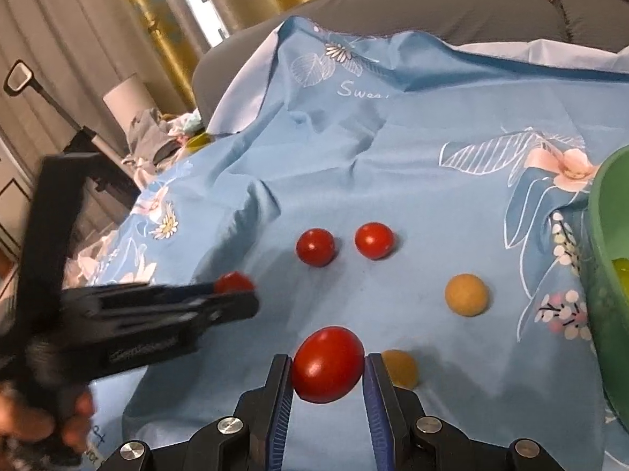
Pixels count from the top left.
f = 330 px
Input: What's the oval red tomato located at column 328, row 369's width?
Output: Around 2.5 centimeters across.
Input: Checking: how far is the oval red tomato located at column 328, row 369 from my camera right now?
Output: 10.9 centimeters.
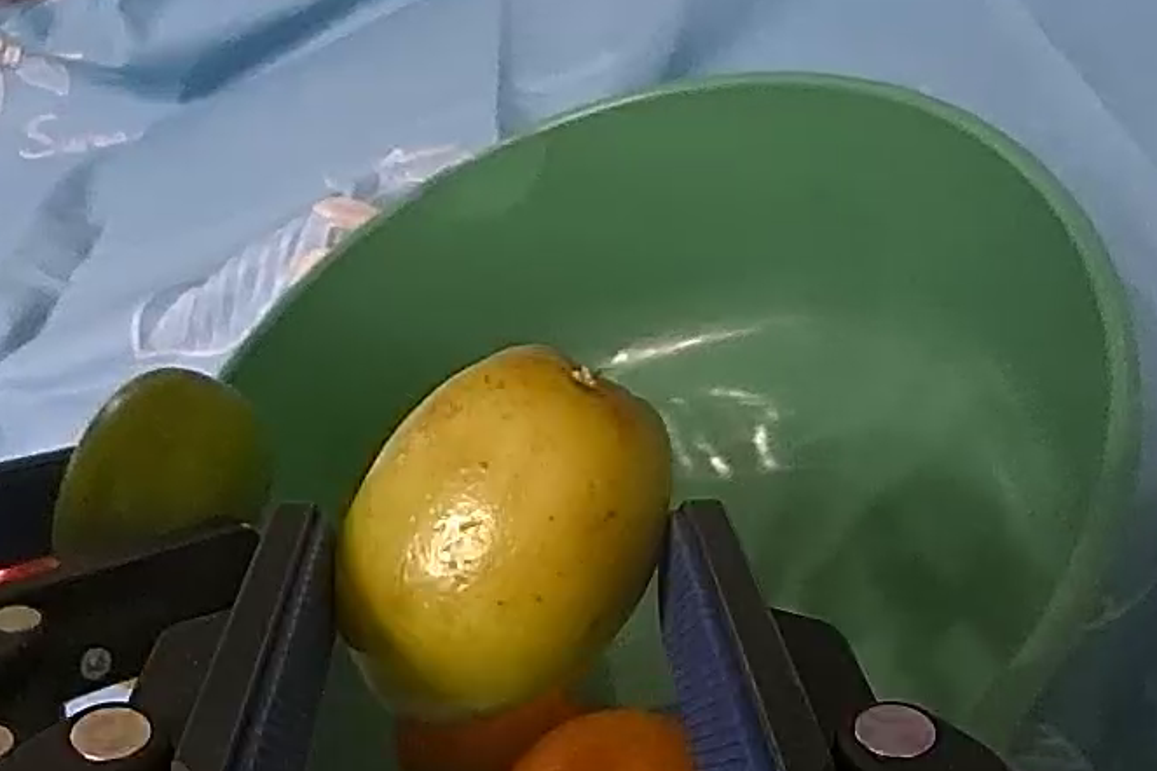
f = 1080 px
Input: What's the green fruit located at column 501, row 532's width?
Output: Around 3.1 centimeters across.
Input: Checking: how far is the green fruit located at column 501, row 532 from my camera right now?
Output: 10.6 centimeters.
